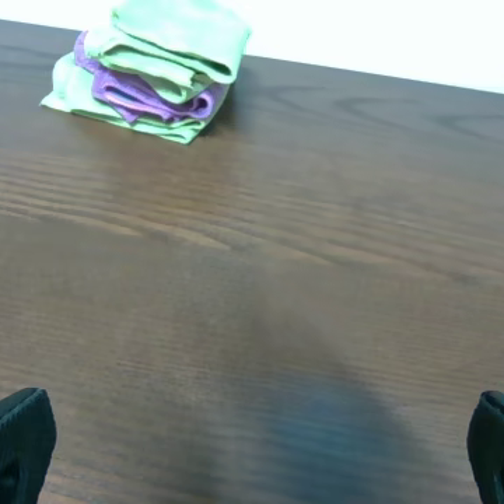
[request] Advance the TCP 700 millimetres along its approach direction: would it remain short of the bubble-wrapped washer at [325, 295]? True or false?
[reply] no bubble-wrapped washer visible
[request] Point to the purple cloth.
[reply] [140, 95]
